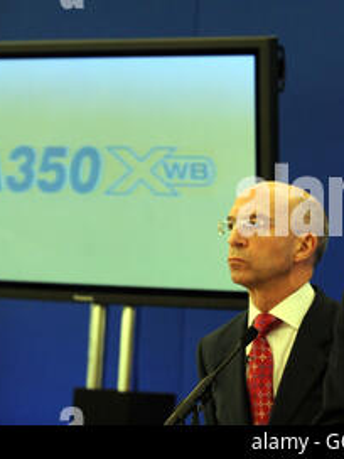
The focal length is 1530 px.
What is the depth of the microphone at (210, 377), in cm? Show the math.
Edges: (255, 331), (168, 426)
True size parallel to the image plane ≈ 21.9 cm
Apparent size = √((255 - 168)² + (426 - 331)²) = 129 px
Depth = focal length × true size / apparent size = 1530 × 21.9 / 129 = 259.7 cm
